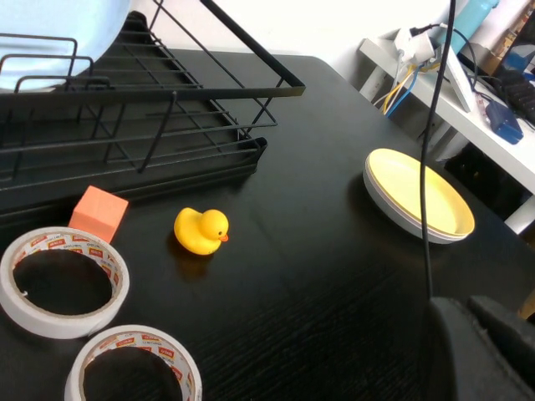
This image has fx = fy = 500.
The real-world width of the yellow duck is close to 53 mm.
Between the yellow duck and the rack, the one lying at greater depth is the rack.
